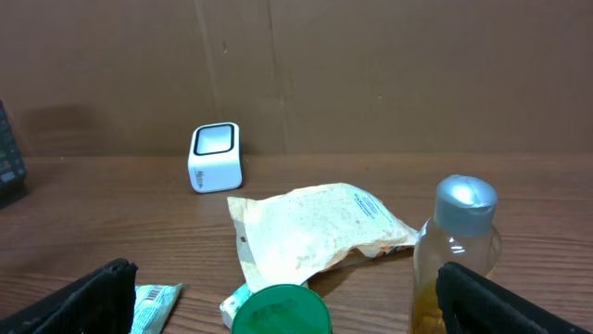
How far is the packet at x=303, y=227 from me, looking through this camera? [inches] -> Approximately 13.4 inches.
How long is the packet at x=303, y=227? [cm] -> Approximately 19.2 centimetres.
